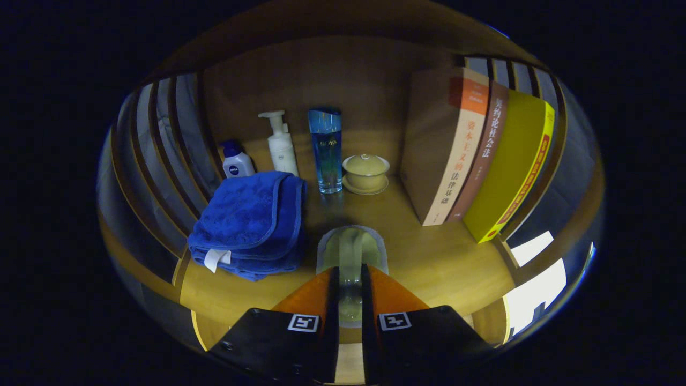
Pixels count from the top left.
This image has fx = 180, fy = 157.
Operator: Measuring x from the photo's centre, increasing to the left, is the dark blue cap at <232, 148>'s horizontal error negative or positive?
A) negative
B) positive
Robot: B) positive
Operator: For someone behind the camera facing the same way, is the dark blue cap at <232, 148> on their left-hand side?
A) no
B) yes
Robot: B) yes
